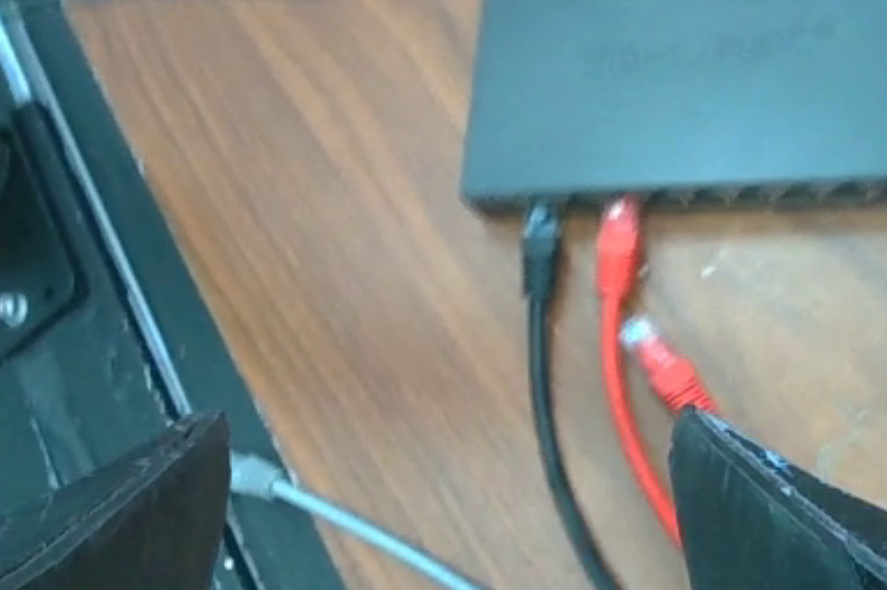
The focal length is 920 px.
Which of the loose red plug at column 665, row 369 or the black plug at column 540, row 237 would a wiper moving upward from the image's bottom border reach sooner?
The loose red plug

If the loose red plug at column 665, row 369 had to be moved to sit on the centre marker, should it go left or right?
Left

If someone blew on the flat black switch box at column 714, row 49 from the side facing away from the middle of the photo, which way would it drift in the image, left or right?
Left

